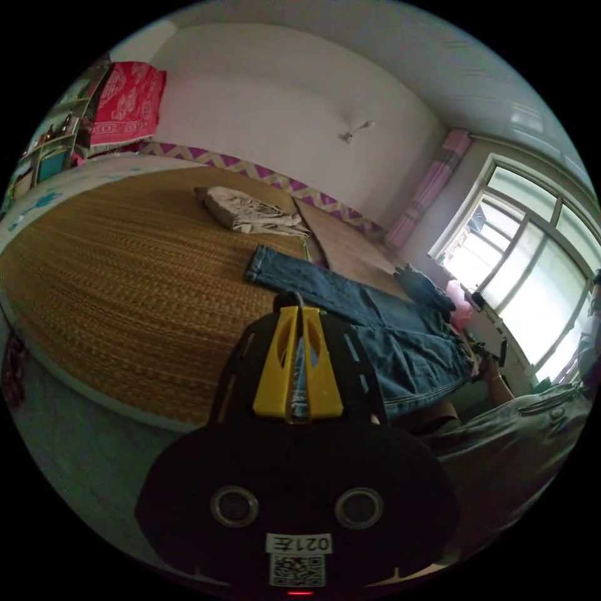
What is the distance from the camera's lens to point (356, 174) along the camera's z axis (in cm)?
176.2

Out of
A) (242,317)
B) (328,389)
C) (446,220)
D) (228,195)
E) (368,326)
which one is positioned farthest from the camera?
(446,220)

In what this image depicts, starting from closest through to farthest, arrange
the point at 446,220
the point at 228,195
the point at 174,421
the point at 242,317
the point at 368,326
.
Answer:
the point at 174,421, the point at 242,317, the point at 368,326, the point at 228,195, the point at 446,220

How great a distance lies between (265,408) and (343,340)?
5.2 cm

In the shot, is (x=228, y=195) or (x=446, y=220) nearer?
(x=228, y=195)

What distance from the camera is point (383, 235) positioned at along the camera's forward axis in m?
2.362

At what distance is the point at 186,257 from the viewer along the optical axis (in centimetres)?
31.8

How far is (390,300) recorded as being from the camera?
2.307 feet

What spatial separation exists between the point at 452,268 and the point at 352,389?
2387mm

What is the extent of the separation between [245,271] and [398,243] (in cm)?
237.9

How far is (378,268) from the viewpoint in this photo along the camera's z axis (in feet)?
3.417

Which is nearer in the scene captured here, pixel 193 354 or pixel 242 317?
pixel 193 354

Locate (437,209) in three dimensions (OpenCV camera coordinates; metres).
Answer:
(1.714, -1.241, 1.652)

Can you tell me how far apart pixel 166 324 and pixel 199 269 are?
0.481ft

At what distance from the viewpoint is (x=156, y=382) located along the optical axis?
15.2 cm

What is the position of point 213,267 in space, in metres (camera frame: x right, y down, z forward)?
(-0.190, -0.084, 0.338)

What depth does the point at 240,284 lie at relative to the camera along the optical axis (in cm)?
33.6

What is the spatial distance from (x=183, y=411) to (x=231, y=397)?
0.157 m

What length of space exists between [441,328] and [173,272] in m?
1.095

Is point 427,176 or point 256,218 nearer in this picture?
point 256,218

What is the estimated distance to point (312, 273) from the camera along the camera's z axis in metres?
0.505

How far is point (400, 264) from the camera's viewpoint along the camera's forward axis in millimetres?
1787

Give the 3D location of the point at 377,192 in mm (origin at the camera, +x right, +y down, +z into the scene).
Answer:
(976, -1514, 1936)
